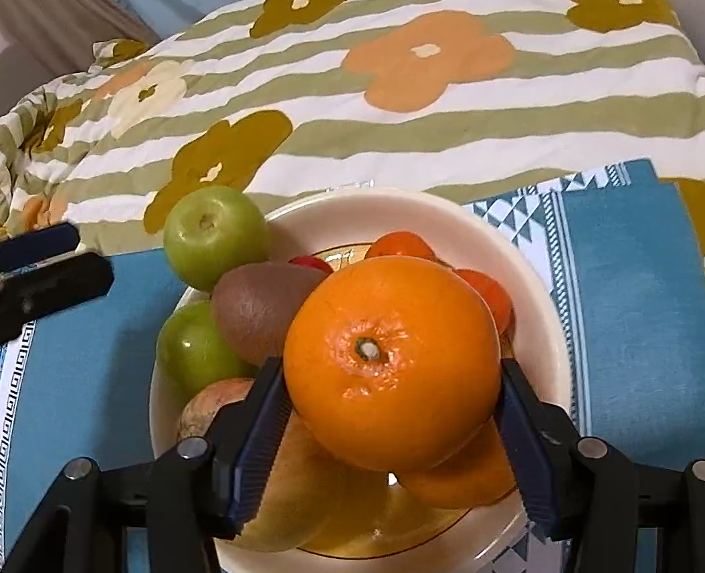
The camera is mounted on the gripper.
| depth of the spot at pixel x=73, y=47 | 1197mm. |
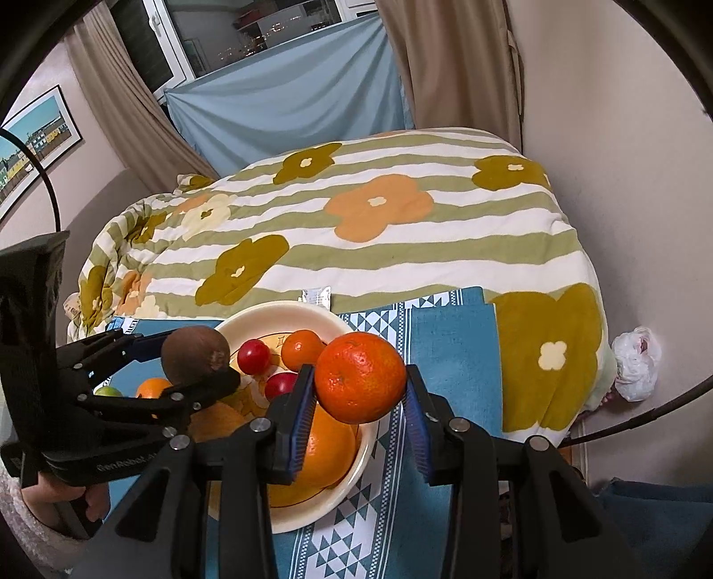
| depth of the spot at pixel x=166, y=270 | 826mm. |
